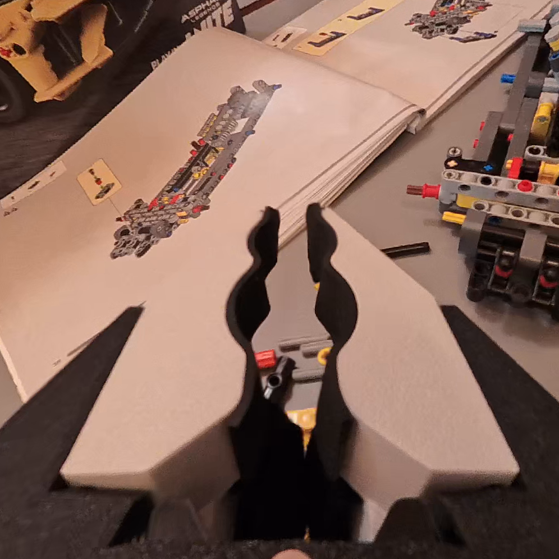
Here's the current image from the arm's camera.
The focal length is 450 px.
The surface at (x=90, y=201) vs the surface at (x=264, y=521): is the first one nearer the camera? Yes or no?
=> No
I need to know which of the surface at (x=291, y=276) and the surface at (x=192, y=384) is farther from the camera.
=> surface at (x=291, y=276)
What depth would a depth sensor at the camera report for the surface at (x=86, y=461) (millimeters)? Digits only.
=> 68
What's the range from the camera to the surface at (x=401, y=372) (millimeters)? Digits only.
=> 80
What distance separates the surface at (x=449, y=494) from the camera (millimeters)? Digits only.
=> 63
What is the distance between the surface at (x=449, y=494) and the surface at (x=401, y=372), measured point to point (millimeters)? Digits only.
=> 22
